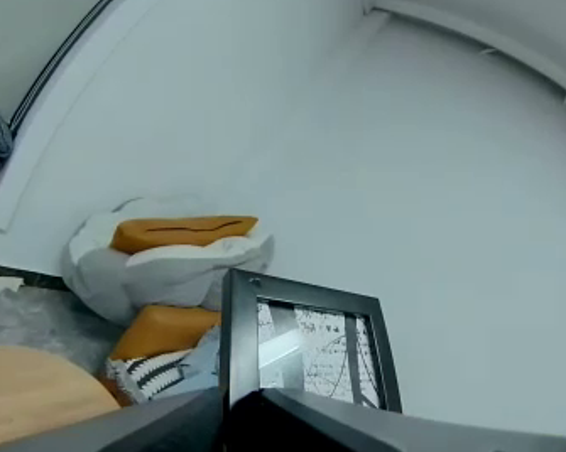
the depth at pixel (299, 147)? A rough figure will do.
1.5 meters
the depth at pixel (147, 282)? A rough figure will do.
0.7 meters
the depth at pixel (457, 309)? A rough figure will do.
1.0 meters
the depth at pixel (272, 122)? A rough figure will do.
1.6 meters
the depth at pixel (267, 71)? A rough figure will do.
1.3 meters
